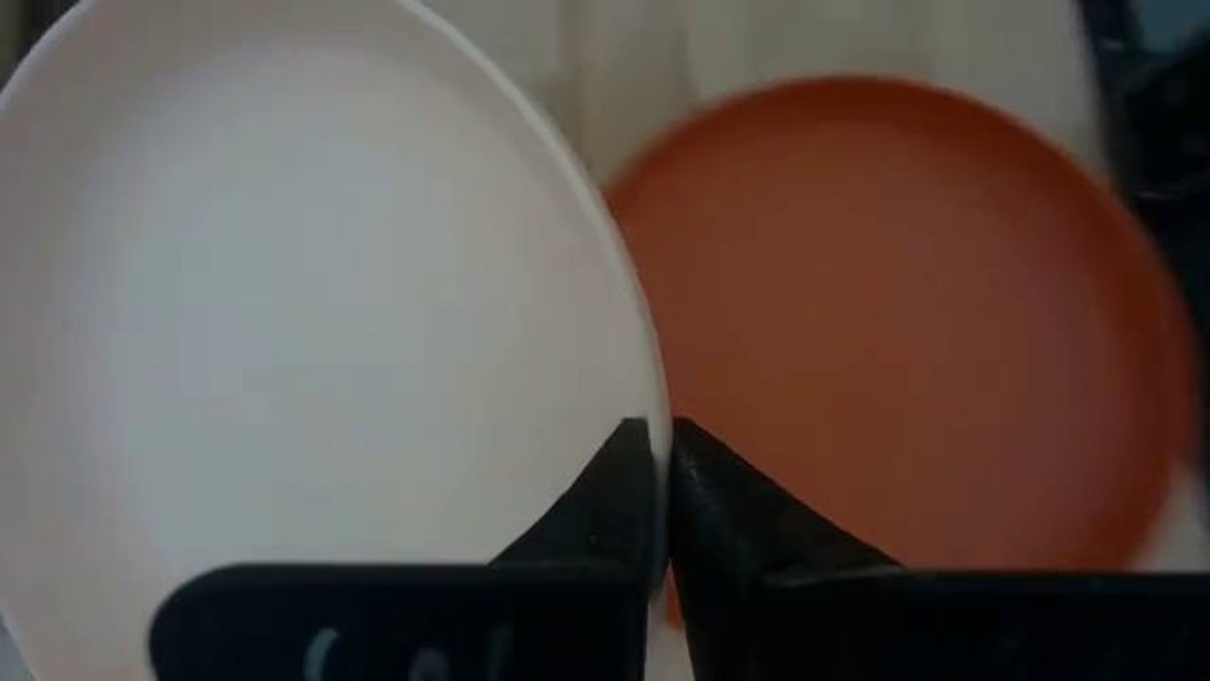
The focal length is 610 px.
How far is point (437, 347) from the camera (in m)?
0.126
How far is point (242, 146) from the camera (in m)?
0.130
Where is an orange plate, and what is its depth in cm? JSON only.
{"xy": [917, 311], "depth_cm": 21.5}
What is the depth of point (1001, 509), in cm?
19.5
